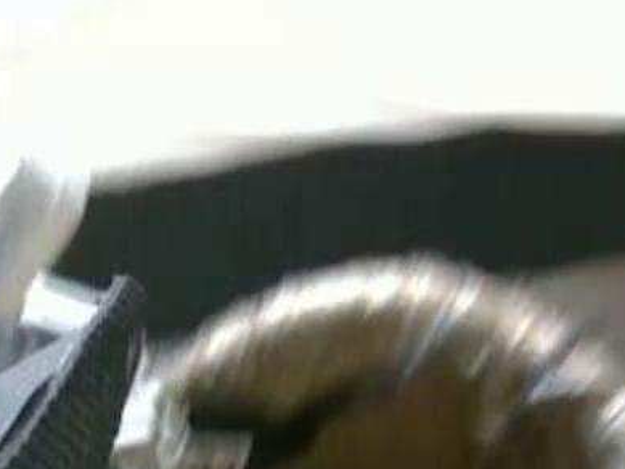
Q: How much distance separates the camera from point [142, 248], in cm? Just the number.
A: 60.2
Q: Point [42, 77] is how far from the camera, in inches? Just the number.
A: 20.6
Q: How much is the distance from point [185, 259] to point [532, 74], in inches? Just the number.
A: 10.8
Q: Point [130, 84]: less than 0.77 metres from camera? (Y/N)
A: Y
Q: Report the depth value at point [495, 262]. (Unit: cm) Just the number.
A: 63.8
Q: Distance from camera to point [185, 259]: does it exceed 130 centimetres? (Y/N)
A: N
